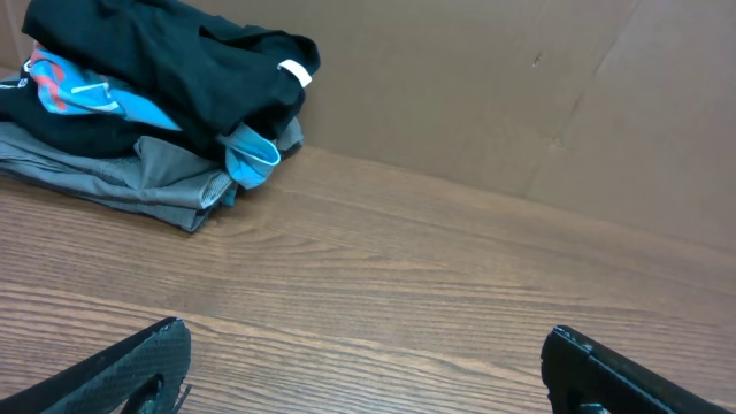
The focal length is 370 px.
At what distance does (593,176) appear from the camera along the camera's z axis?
25.87 inches

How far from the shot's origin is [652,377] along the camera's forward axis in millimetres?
66

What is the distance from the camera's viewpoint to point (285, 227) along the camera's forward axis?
40.3cm

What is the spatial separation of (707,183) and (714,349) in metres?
0.378

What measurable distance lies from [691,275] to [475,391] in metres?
0.531

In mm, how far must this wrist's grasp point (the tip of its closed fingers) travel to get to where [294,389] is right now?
190

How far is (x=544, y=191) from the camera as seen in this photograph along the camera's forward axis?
2.194ft

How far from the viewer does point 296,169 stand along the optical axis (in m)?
0.518

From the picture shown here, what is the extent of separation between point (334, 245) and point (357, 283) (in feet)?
0.186

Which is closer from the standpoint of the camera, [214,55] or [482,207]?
[214,55]

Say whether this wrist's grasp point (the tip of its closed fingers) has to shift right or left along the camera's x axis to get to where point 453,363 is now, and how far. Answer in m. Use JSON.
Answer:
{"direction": "right", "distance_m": 0.072}

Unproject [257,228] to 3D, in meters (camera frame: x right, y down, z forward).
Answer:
(-0.116, 0.021, 0.387)

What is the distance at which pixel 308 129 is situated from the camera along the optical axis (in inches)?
23.23

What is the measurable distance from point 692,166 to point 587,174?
0.190m

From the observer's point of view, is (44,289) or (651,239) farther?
(651,239)

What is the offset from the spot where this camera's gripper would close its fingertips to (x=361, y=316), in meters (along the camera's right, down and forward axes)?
(-0.006, 0.062, 0.232)

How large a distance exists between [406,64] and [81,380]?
0.546m

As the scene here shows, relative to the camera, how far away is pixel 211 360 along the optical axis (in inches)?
10.02

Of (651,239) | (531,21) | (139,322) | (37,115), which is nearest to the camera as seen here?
(139,322)

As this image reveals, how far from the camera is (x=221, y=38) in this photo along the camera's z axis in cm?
39.7

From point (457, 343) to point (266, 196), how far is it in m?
0.265

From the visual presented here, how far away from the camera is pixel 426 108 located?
57.9 cm

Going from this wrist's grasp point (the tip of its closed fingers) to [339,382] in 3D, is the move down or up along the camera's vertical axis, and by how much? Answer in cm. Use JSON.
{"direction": "down", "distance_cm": 9.2}

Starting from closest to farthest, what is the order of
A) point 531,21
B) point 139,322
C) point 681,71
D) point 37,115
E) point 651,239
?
point 139,322
point 37,115
point 531,21
point 681,71
point 651,239

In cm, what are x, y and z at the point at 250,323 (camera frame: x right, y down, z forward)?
(-9.2, 9.0, 28.8)

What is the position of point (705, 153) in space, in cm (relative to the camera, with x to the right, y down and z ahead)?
(58.4, -9.4, 64.1)
